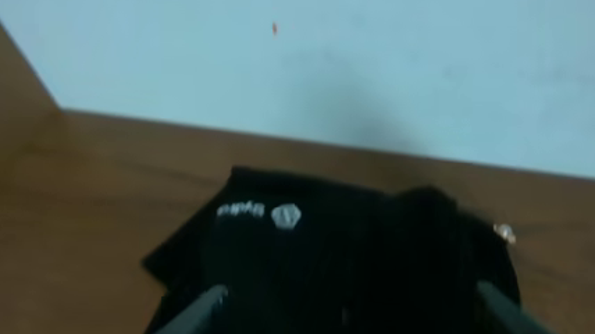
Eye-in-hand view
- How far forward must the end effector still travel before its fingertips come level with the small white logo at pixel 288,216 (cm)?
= 25
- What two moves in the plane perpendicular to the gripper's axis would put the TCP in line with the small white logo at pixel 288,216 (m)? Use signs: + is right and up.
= (-0.05, -0.15)
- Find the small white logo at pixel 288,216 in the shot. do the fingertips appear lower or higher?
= lower
